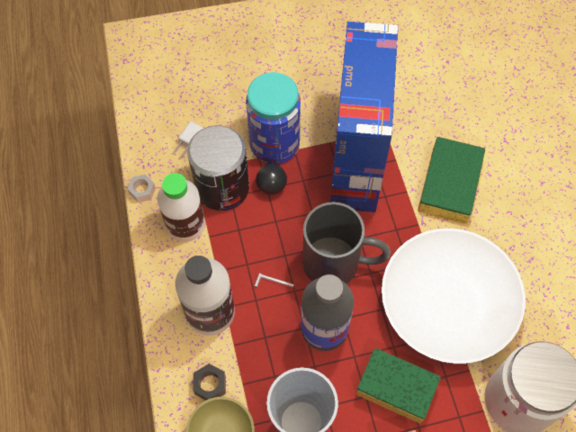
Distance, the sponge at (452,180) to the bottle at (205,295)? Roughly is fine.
38 centimetres
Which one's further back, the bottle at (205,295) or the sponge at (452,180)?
the sponge
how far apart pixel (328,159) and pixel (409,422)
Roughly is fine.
38 centimetres
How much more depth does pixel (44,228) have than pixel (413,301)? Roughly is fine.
73 centimetres
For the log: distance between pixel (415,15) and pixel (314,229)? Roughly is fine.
42 centimetres
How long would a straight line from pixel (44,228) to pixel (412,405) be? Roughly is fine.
108 centimetres
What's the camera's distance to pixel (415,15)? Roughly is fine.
126 centimetres
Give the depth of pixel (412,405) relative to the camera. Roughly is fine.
97 centimetres
